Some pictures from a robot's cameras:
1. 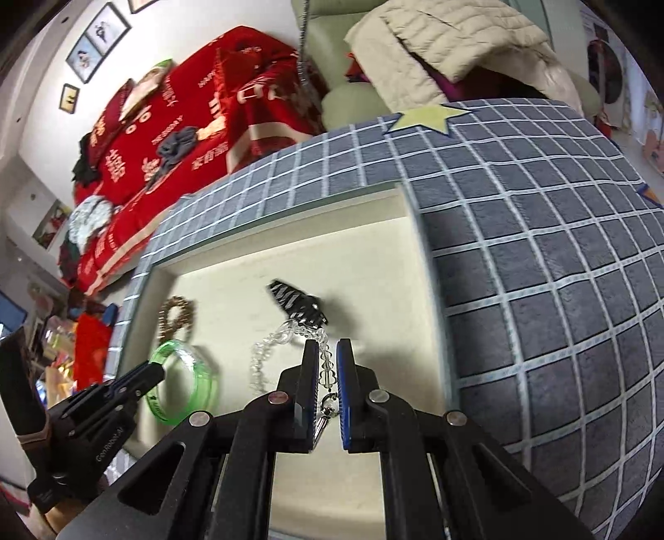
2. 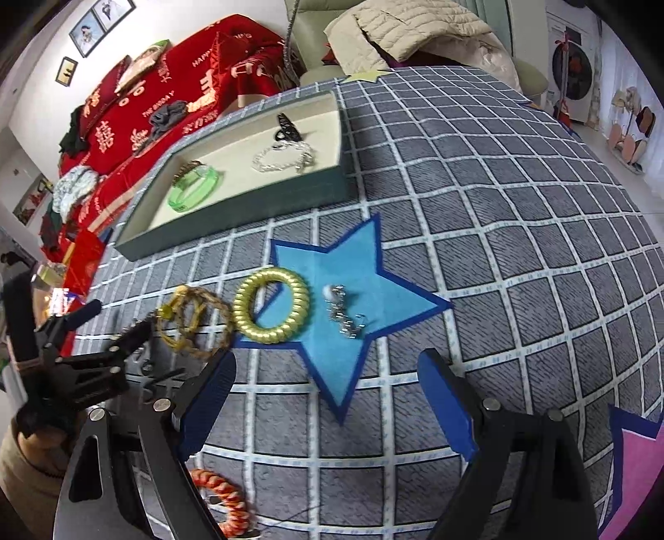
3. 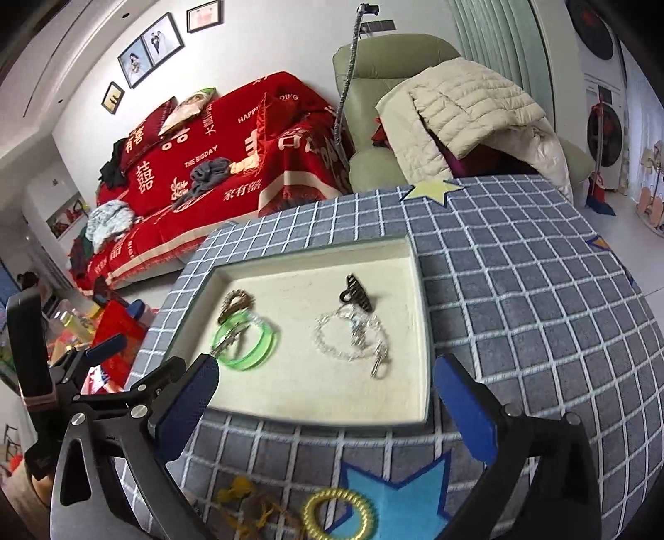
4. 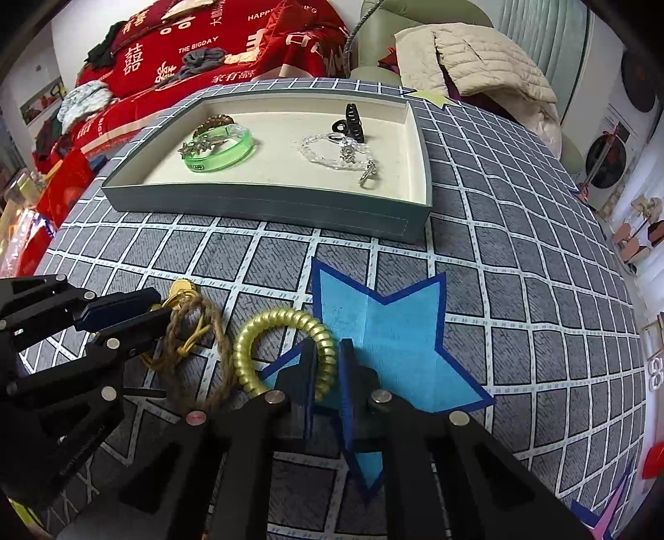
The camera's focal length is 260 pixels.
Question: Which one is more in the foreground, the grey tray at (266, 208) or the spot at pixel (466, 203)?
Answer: The grey tray at (266, 208).

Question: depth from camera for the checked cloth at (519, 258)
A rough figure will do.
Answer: Around 6 inches.

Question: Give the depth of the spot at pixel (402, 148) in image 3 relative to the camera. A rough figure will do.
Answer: Around 25 inches.

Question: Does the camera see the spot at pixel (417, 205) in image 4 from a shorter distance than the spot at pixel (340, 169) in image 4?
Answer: Yes.

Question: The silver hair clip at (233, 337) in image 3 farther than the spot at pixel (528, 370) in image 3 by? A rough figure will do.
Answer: Around 5 inches.

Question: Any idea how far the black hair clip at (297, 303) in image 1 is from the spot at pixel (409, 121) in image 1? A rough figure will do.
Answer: Around 11 inches.

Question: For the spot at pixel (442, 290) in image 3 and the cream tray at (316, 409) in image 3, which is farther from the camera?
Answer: The spot at pixel (442, 290) in image 3.

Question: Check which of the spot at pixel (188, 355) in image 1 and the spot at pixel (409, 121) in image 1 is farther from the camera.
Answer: The spot at pixel (409, 121) in image 1.

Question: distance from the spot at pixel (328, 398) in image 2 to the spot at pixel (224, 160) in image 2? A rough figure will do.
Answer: Around 13 inches.

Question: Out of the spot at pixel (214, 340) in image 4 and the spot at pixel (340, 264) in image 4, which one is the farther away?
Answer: The spot at pixel (340, 264) in image 4.

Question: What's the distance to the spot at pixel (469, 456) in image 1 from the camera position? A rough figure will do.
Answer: Around 2 inches.

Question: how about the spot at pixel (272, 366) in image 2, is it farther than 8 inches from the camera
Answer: No.

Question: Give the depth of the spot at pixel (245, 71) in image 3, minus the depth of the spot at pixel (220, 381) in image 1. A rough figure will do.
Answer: 43 inches.

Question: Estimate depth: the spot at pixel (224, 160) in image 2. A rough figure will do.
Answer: Around 12 inches.

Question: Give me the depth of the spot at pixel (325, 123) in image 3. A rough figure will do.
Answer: Around 47 inches.

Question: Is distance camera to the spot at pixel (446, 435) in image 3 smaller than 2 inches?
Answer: No.

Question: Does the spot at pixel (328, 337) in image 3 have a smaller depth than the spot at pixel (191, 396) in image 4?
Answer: No.

